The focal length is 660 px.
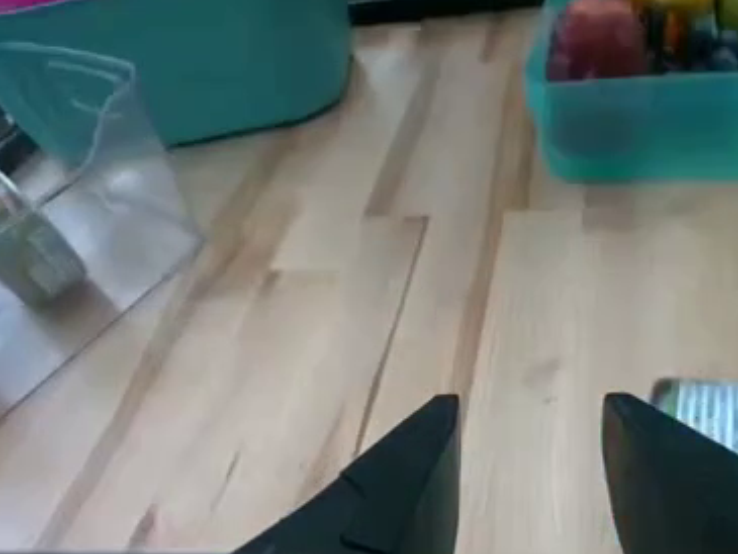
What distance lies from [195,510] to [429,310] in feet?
0.453

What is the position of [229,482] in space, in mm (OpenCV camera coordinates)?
(-58, 87, 288)

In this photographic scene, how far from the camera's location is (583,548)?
220 mm

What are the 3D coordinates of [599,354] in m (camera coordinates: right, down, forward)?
(0.102, 0.034, 0.278)

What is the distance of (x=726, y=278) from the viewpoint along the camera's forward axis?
28.6 cm

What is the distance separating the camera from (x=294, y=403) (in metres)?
0.309

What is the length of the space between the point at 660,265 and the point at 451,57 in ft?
0.945

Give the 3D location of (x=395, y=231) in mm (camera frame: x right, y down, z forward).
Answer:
(17, -26, 382)

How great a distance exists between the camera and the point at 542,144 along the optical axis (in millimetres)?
366

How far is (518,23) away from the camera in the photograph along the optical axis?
541 millimetres

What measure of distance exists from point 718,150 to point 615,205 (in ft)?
0.198

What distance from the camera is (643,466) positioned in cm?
8.1

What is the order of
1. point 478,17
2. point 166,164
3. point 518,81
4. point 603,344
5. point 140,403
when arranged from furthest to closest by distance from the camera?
point 478,17 → point 518,81 → point 166,164 → point 140,403 → point 603,344

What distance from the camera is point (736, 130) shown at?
313mm

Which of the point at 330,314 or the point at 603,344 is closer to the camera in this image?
the point at 603,344

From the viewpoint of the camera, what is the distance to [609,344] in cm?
28.0

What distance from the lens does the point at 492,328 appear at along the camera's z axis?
30.7cm

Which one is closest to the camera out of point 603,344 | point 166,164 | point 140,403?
point 603,344

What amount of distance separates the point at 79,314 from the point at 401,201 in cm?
19.4

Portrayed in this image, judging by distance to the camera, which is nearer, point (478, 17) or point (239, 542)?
point (239, 542)

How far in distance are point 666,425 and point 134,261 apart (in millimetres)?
369

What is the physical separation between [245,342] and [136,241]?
102mm

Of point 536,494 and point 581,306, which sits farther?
point 581,306
